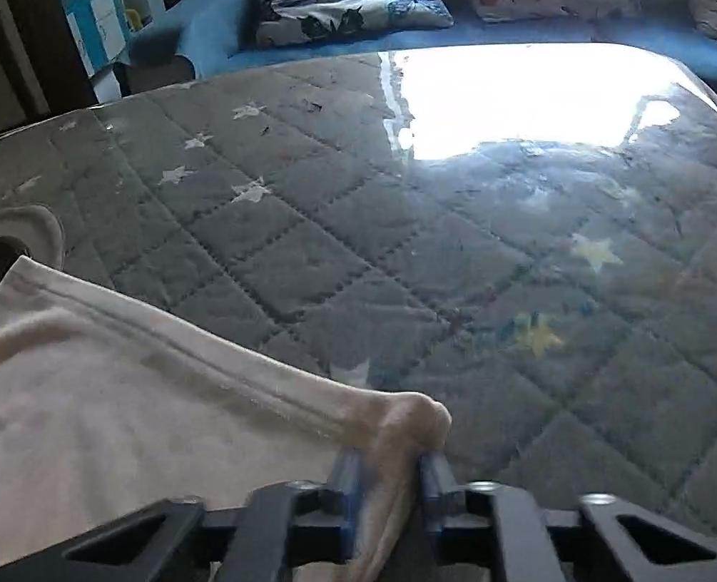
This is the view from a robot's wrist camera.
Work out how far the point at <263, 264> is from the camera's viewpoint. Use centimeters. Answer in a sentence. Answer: Seen from the camera, the point at <263, 264> lies at a depth of 26.2 centimeters.
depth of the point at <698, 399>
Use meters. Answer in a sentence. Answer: Relative to the camera, the point at <698, 399> sits at a depth of 0.170 meters.
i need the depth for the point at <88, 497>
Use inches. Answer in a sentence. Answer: In this image, the depth of the point at <88, 497> is roughly 6.8 inches.
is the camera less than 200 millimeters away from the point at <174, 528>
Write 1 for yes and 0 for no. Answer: 1
